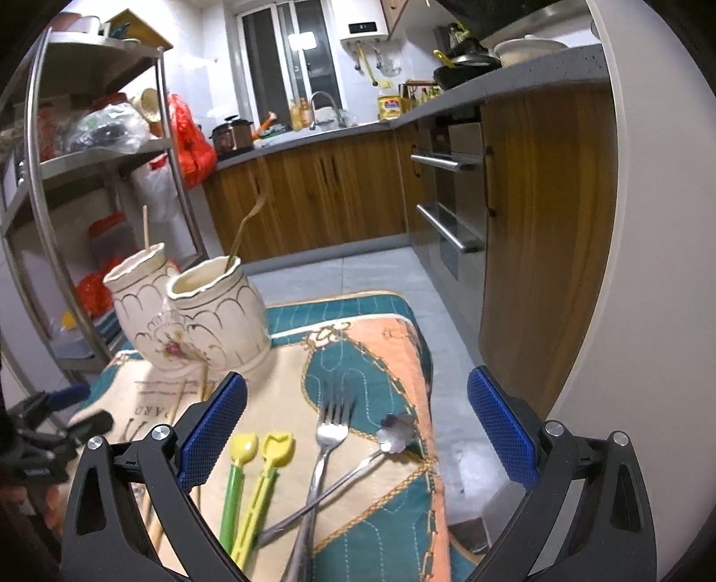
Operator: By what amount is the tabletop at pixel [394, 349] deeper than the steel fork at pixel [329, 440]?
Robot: 7.0 centimeters
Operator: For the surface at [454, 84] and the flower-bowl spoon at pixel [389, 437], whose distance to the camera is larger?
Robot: the surface at [454, 84]
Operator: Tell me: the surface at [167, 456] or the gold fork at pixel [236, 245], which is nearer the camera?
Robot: the surface at [167, 456]
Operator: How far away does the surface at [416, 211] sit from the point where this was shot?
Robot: 130.5 centimeters
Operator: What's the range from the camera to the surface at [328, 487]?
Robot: 14.3 centimeters
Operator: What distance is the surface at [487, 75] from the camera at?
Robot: 31.1 centimeters
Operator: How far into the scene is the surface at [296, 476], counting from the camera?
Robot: 15.2 centimeters
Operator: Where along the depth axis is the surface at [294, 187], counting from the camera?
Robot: 149.3 centimeters
